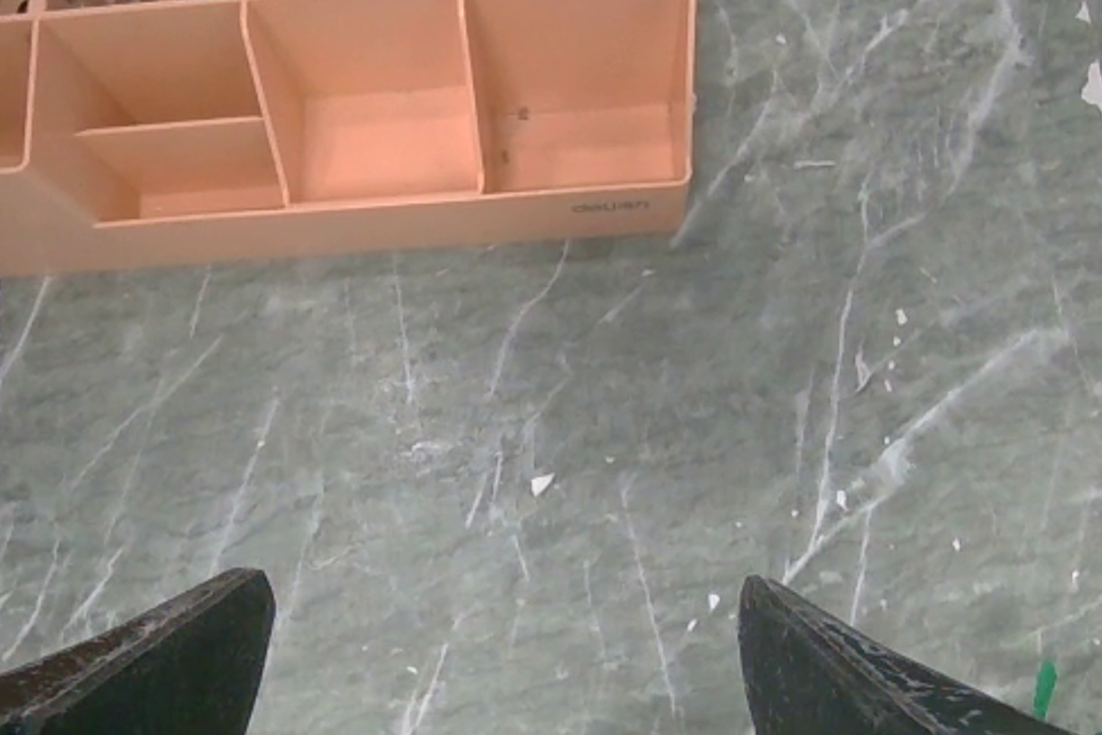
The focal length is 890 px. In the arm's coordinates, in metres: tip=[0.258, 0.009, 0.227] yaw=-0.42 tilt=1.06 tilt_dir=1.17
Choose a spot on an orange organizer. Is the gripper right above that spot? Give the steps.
Orange organizer: at (48, 107)
Where the gripper would land: (577, 634)
Offset right in the image ≈ -0.195 m
Offset up in the image ≈ 0.194 m
Image right, in the arm's axes = (cos(yaw), sin(yaw)) = (cos(-0.42), sin(-0.42)) = (0.913, -0.408)
Image up, in the arm's axes = (-sin(yaw), cos(yaw)) = (0.408, 0.913)
Move = offset right × image right + offset up × image up = -0.195 × (0.913, -0.408) + 0.194 × (0.408, 0.913) = (-0.099, 0.257) m
Goal = tip + move = (0.258, 0.009) + (-0.099, 0.257) = (0.159, 0.266) m
Distance to move = √((-0.099)² + 0.257²) = 0.275 m
Lined up (within 0.02 m)? 0.275 ≥ 0.02, so no
